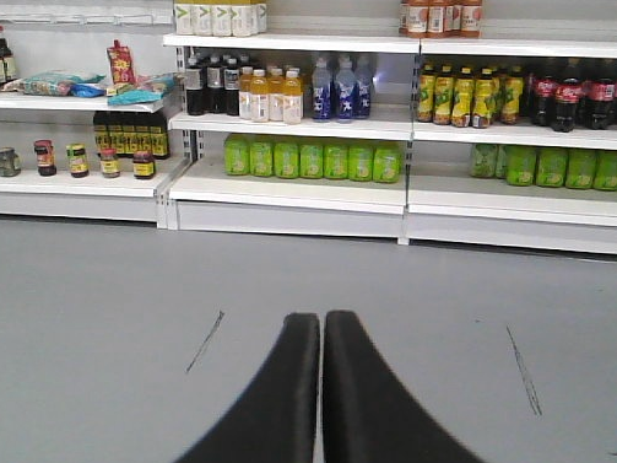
For the log: distance between the spot at pixel x=362, y=89 and the spot at pixel x=158, y=0 in feet?
=> 2.9 feet.
Depth estimate for the spot at pixel x=426, y=146, please. Answer in feet.
=> 8.0 feet.
I'm trying to figure out if the spot at pixel x=163, y=425 or the spot at pixel x=245, y=238 is closer to the camera. Which?
=> The spot at pixel x=163, y=425.
Is it more than 3 feet from the camera to the spot at pixel x=385, y=30?
=> Yes.
Please tell me the depth of the spot at pixel x=158, y=0 as seen from the camera. Answer in feet.
=> 7.7 feet.
How far from the camera would you say the spot at pixel x=553, y=252 is in feet?
=> 7.0 feet.
Less than 5 feet from the camera: is that where the spot at pixel x=362, y=89 is?
=> No.
